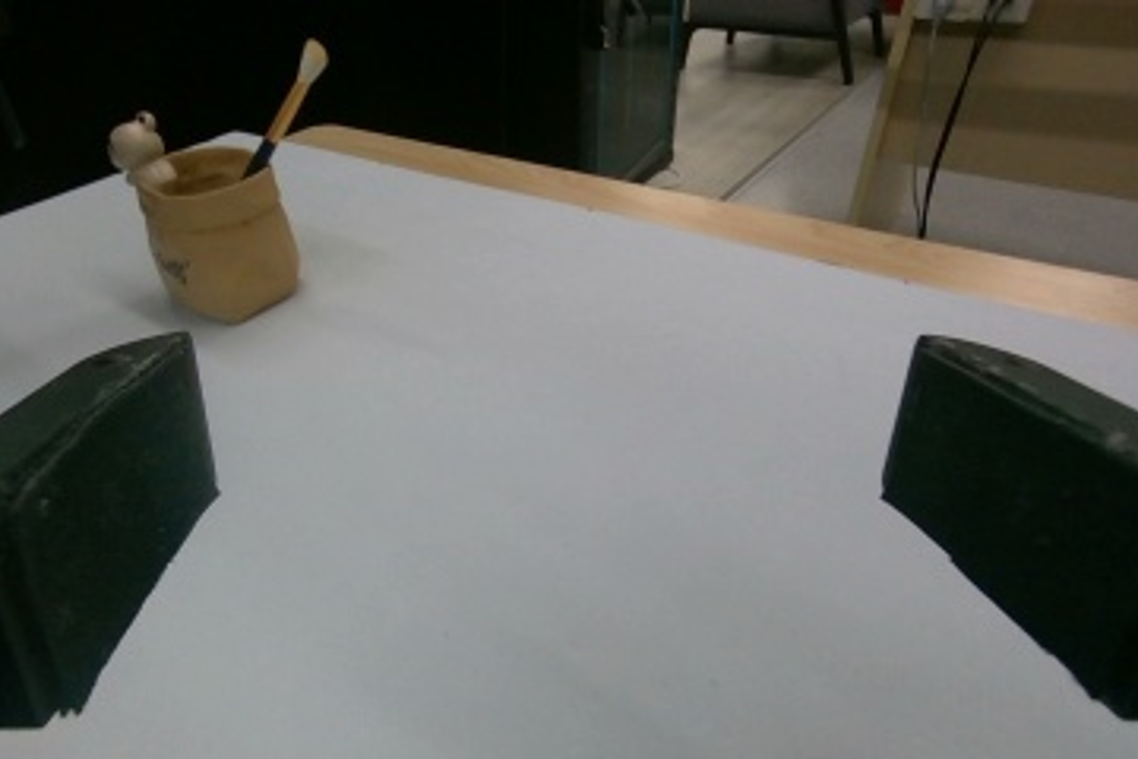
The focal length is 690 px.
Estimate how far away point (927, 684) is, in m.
0.20
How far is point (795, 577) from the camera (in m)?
0.23
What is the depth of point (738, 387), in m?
0.32
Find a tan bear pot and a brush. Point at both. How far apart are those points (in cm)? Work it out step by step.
Tan bear pot: pixel (216, 219), depth ~ 34.9 cm
Brush: pixel (314, 55), depth ~ 33.9 cm
Difference across the image ~ 9.5 cm
Depth difference = 34.9 - 33.9 = 1.0 cm
Straight-line distance = sqrt(difference across the image**2 + depth difference**2) = sqrt(9.5**2 + 1.0**2) = 9.6 cm
